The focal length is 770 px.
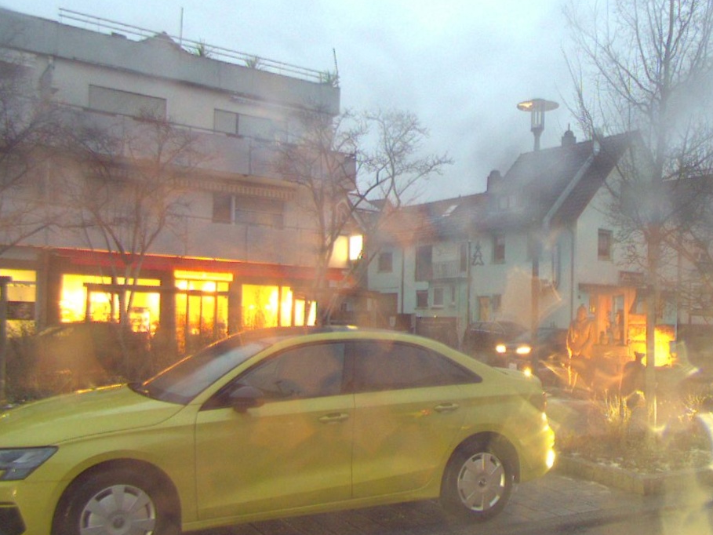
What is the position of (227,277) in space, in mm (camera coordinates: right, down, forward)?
(-4522, 361, 27750)

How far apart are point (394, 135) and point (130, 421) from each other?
6.67 meters

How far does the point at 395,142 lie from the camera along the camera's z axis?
10.5 metres

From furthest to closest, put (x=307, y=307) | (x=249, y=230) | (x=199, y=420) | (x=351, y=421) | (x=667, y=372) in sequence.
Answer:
(x=249, y=230) > (x=667, y=372) > (x=307, y=307) > (x=351, y=421) > (x=199, y=420)

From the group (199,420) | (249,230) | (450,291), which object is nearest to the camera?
(199,420)

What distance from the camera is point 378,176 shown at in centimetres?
1109

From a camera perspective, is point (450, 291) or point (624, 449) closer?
point (624, 449)

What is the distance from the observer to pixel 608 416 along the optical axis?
8272 millimetres

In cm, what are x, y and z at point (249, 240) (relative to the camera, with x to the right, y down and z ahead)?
(-358, -86, 2655)

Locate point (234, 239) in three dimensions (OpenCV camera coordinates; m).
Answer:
(-4.04, -0.88, 26.27)

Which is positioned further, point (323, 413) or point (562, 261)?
point (562, 261)

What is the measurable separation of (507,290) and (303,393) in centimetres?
3520

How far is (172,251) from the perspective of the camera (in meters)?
25.4

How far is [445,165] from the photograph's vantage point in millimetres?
11518

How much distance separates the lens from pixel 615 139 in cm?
871

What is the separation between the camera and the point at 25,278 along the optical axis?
958 inches

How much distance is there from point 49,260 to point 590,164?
19.8 meters

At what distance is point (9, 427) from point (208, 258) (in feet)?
70.0

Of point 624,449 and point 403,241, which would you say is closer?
point 624,449

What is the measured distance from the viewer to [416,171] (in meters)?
11.1

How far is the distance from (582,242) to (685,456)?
29.9 metres

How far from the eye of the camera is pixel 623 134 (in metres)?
7.94

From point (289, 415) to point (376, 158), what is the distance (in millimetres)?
7277
